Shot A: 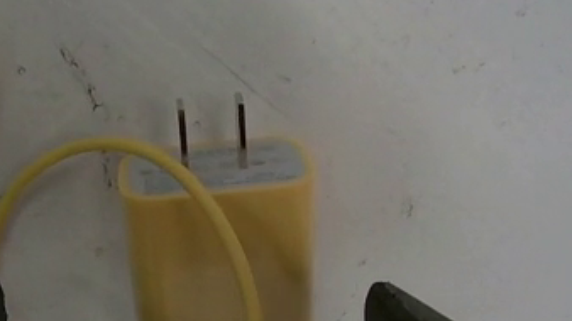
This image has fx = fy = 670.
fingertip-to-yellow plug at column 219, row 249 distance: 0.016 m
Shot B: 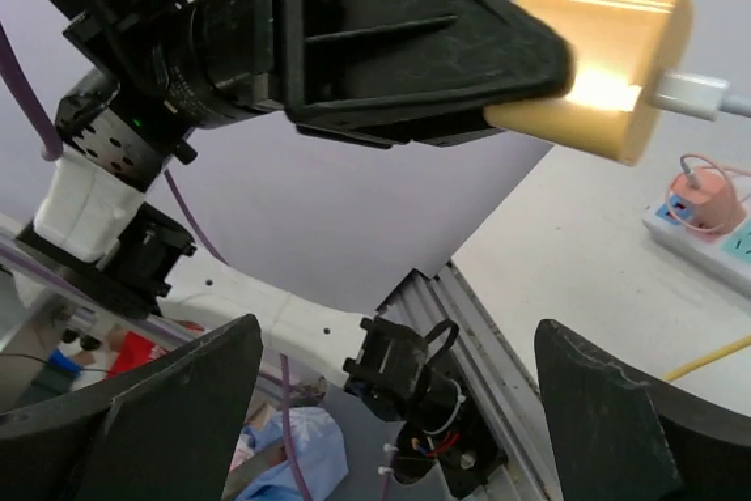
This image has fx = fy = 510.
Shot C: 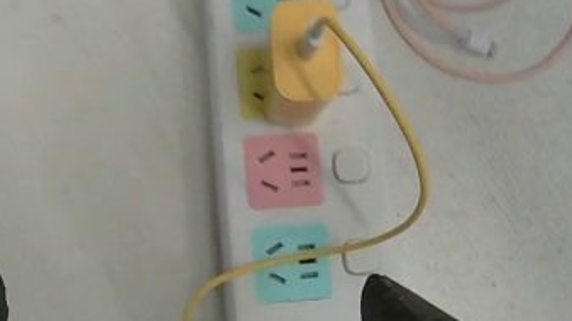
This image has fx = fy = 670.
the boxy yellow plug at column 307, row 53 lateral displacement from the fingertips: right: 0.043 m
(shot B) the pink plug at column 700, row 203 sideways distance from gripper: right: 0.222 m
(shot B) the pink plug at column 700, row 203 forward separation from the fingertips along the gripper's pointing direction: 0.210 m
